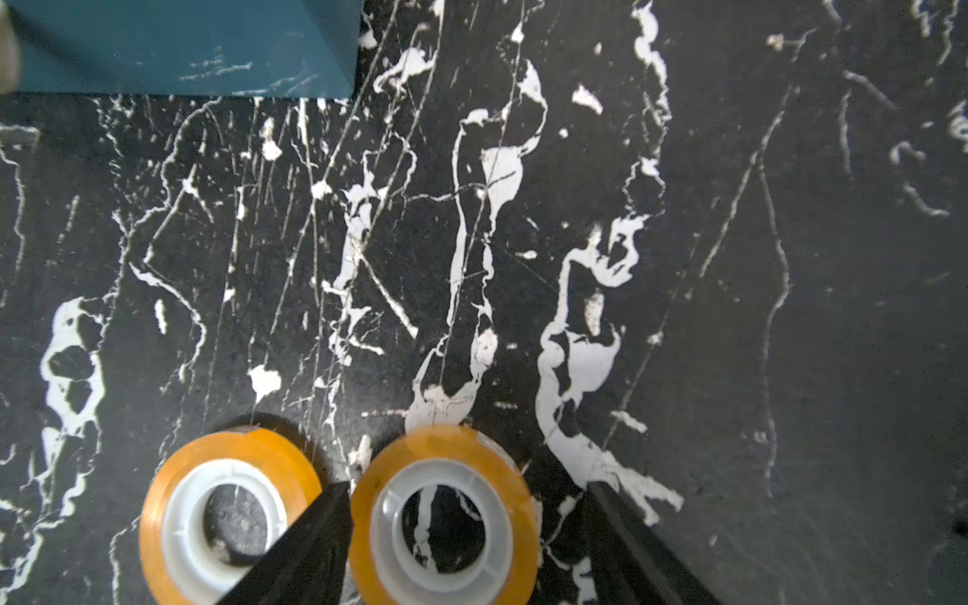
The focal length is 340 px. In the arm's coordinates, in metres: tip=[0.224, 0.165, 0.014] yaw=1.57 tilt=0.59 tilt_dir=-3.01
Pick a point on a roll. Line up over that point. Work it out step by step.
Roll: at (250, 459)
Where the gripper would land: (472, 498)
Gap right in the image ≈ -0.066 m
Gap up in the image ≈ 0.009 m
Image right, in the arm's axes = (cos(yaw), sin(yaw)) = (cos(1.57), sin(1.57)) = (0.001, 1.000)
Image up, in the arm's axes = (-sin(yaw), cos(yaw)) = (-1.000, 0.001)
Move = gap right · image right + gap up · image up = -0.066 · (0.001, 1.000) + 0.009 · (-1.000, 0.001) = (-0.009, -0.066) m
Target = tip + move = (0.224, 0.165) + (-0.009, -0.066) = (0.215, 0.099) m
Length of the move = √((-0.009)² + (-0.066)²) = 0.067 m
Lined up before moving (within 0.02 m)? 0.067 ≥ 0.02, so no
